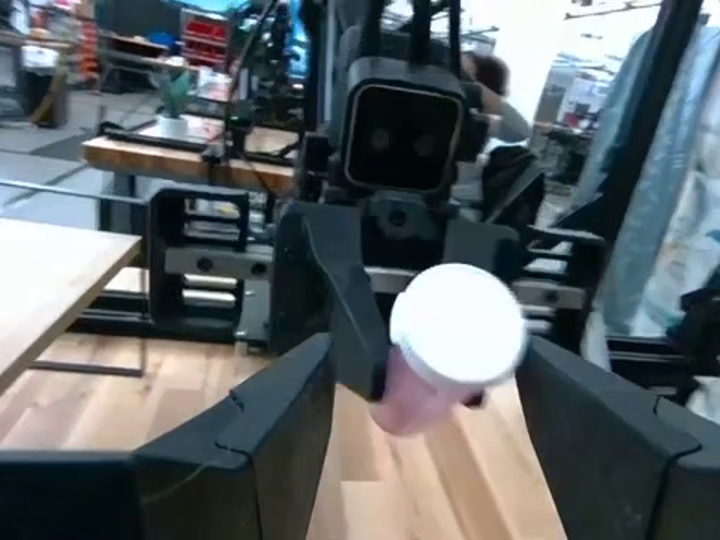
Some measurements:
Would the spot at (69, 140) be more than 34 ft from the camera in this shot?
No.
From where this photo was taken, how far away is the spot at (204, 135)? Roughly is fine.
5 ft.
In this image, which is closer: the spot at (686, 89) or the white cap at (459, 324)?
The white cap at (459, 324).
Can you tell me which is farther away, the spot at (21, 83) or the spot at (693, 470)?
The spot at (21, 83).
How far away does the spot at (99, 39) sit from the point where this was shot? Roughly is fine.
15 ft.
